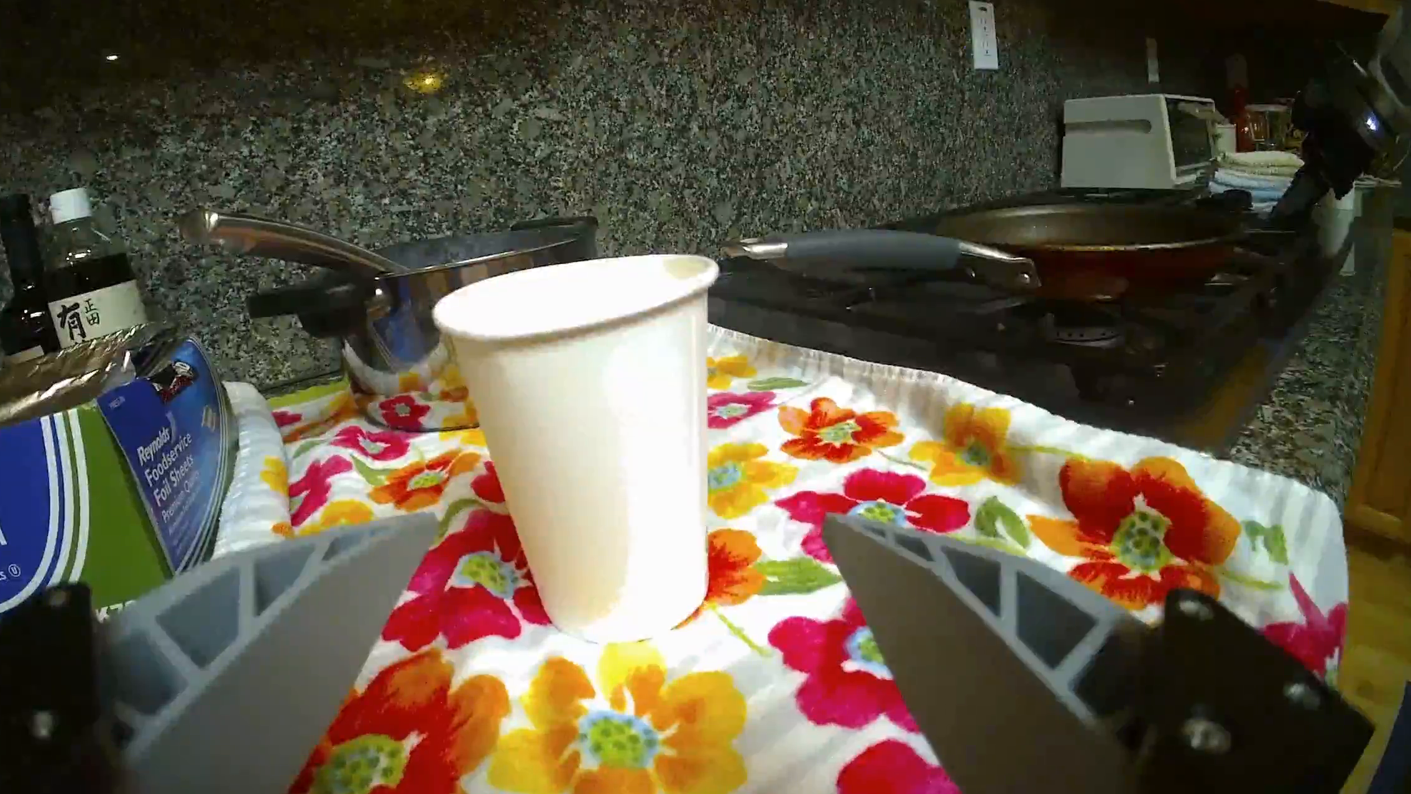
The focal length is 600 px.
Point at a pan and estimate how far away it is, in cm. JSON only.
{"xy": [1072, 252], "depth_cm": 32.4}
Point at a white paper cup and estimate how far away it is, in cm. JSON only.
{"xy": [580, 359], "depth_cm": 14.3}
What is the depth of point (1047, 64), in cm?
102.0
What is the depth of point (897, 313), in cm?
40.6
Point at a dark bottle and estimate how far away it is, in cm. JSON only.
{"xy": [94, 299], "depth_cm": 38.1}
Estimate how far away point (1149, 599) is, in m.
0.154
